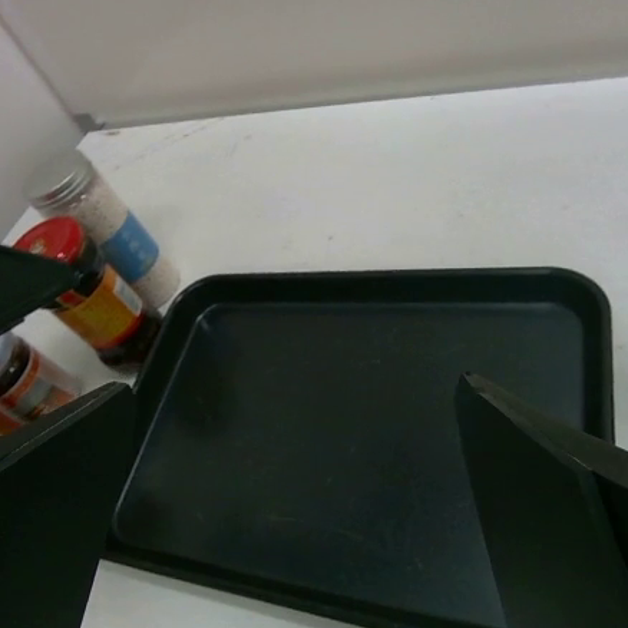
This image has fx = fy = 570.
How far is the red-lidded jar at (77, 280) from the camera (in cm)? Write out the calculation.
Actual span ≈ 13.4 cm
Opposite edges: (31, 228), (145, 357)
Span in the image = √((145 − 31)² + (357 − 228)²) = 172 px
Depth = focal length × actual span ÷ span in the image = 570 × 13.4 ÷ 172 = 44.4 cm
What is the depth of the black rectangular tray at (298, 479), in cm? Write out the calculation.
Actual span ≈ 23.6 cm
Opposite edges: (325, 615), (408, 271)
Span in the image = √((408 − 325)² + (615 − 271)²) = 354 px
Depth = focal length × actual span ÷ span in the image = 570 × 23.6 ÷ 354 = 38.0 cm
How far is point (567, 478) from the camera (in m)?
0.083
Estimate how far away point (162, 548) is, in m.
0.382
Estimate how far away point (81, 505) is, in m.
0.114
